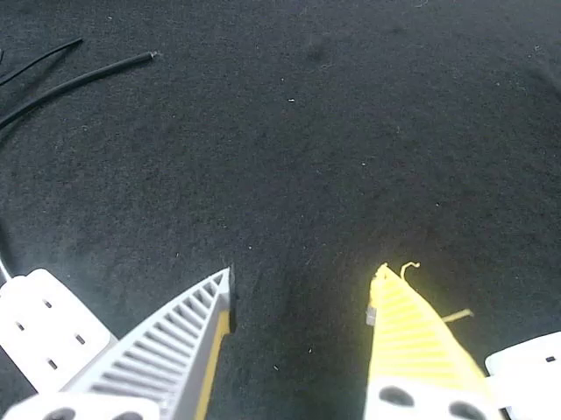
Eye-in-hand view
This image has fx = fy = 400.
[request] From where this photo was taken, how far away is the black table located at x=350, y=131?
(A) 112 centimeters
(B) 25 centimeters
(C) 239 centimeters
(D) 52 centimeters
[reply] B
[request] How far apart are the black table located at x=350, y=131 and pixel x=132, y=199 in real space, point to point?
(A) 13 centimeters
(B) 6 centimeters
[reply] A
[request] What distance separates pixel x=278, y=240 from the camera?
(A) 9 centimeters
(B) 6 centimeters
(C) 14 centimeters
(D) 20 centimeters
[reply] D
[request] How far do you reckon pixel x=372, y=35 is from pixel x=554, y=298?
(A) 39 centimeters
(B) 21 centimeters
[reply] B
